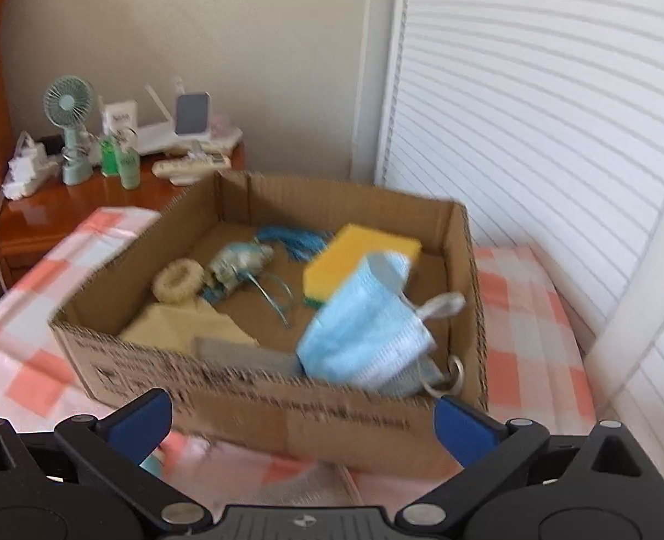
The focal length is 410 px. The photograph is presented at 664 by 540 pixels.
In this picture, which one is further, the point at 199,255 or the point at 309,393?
the point at 199,255

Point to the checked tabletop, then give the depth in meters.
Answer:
(16, 362), 0.256 meters

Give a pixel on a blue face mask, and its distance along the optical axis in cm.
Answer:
(361, 330), 22.9 cm

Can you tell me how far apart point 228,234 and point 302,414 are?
0.251 metres

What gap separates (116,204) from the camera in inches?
23.44

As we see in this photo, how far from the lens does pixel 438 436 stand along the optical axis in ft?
0.447

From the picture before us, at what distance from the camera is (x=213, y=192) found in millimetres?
397

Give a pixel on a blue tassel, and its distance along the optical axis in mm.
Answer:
(293,239), 392 mm

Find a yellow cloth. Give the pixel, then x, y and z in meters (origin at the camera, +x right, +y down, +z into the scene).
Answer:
[181, 322], at (-0.106, 0.036, 0.275)

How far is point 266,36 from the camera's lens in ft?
2.562

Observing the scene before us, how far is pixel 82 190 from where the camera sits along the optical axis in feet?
2.073

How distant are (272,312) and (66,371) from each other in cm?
17.0

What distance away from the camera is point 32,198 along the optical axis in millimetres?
612

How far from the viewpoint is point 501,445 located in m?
0.087

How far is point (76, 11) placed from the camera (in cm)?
62.4

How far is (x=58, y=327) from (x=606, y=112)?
1.566 feet

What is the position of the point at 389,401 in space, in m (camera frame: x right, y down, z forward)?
(0.026, 0.058, 0.175)

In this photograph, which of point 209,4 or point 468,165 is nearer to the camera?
point 468,165

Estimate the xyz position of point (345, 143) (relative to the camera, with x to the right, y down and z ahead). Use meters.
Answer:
(0.035, -0.308, 0.970)

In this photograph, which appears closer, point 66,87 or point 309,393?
point 309,393

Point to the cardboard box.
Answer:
(263, 413)

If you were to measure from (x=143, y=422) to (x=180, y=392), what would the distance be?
0.097m

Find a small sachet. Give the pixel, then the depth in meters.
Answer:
(238,261), 0.323 meters
